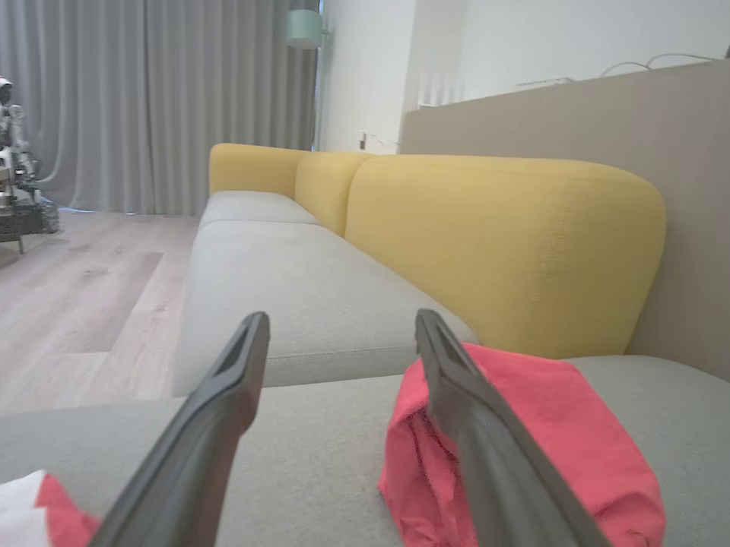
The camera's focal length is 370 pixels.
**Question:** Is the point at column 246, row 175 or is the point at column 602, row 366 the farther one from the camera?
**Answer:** The point at column 246, row 175.

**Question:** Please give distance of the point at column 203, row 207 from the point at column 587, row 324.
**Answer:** 11.1 ft.

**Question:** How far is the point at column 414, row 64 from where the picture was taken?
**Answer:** 5.9 ft.

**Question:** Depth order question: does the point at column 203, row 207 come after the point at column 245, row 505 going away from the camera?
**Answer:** Yes.

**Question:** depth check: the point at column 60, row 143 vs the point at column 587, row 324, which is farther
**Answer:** The point at column 60, row 143.

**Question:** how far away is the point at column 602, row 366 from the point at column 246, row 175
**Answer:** 8.4 ft.

